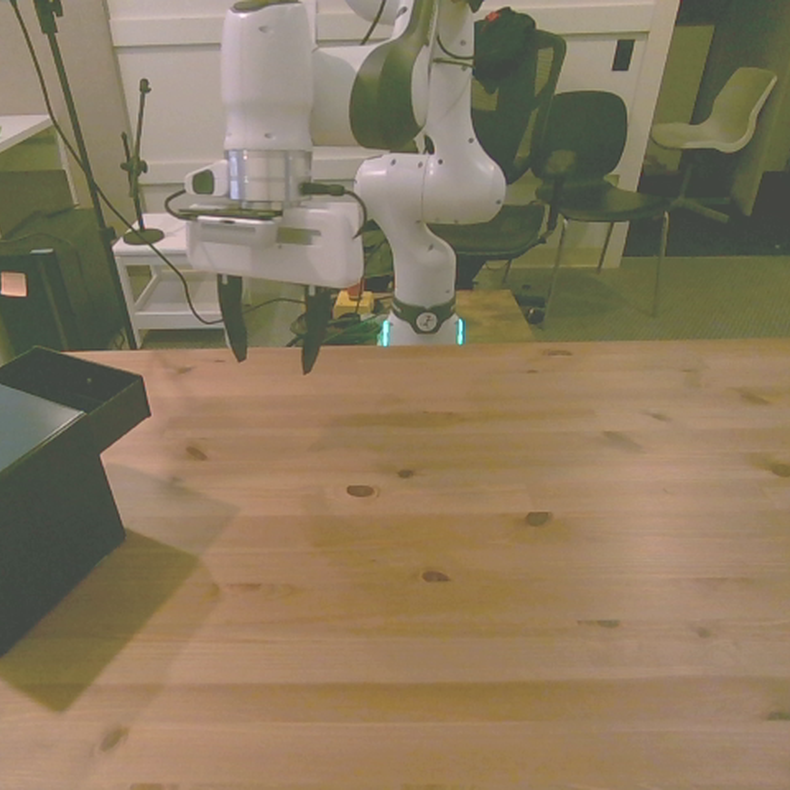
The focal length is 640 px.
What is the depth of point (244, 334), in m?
0.717
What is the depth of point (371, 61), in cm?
60.3
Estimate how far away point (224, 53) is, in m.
0.575
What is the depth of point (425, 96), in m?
0.622
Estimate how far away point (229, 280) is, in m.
0.686
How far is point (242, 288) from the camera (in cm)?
69.8
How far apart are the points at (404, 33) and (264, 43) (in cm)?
16.2
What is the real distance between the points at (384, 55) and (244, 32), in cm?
13.3
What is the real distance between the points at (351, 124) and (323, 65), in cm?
6.2
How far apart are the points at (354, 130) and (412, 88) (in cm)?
6.7
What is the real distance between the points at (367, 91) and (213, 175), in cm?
16.7
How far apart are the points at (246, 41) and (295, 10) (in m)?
0.053
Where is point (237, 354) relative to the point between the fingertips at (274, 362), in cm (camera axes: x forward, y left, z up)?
0.7, 4.1, 1.0
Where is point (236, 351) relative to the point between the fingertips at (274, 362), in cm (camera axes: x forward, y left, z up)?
0.6, 4.3, 1.3
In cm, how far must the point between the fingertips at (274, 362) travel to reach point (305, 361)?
5.0
